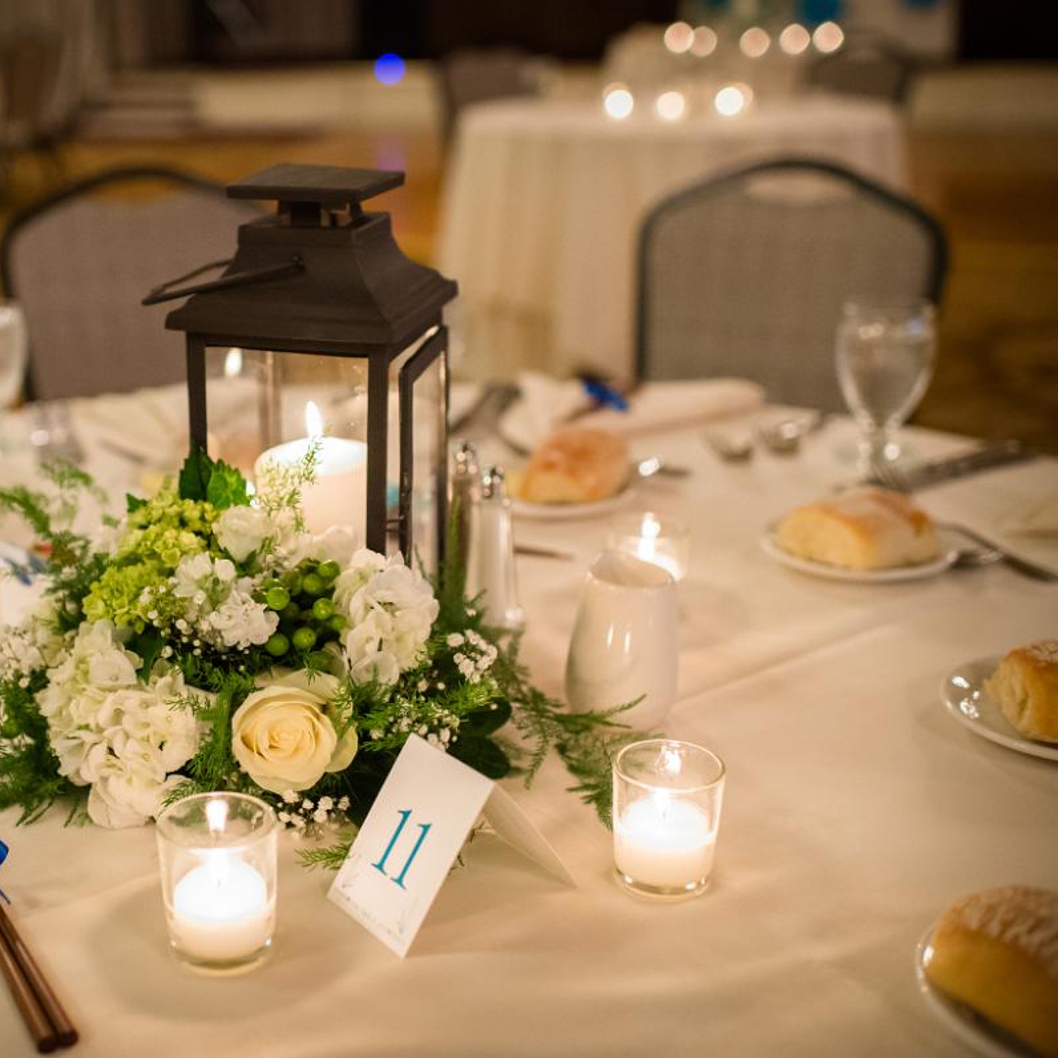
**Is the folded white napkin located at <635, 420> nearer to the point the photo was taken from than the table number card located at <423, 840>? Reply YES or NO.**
NO

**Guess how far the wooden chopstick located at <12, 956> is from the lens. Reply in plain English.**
The camera is 1.14 m from the wooden chopstick located at <12, 956>.

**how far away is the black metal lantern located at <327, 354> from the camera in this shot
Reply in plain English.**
1.28 m or so.

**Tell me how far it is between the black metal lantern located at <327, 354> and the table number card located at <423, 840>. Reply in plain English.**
Around 0.31 m.

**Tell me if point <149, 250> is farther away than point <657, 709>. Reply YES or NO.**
YES

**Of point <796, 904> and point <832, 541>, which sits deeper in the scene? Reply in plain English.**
Farther: point <832, 541>

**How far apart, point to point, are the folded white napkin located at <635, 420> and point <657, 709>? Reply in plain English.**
Looks like 0.62 m.

